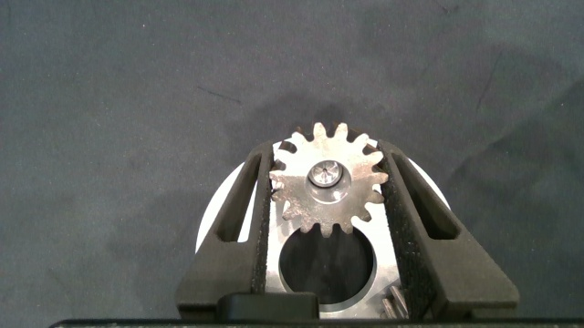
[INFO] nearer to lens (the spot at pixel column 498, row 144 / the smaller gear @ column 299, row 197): smaller gear @ column 299, row 197
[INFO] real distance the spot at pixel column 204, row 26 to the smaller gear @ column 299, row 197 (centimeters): 10.6
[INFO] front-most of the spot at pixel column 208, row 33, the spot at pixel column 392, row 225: spot at pixel column 392, row 225
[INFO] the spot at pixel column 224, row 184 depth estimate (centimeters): 15.5
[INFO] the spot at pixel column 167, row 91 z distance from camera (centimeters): 15.4
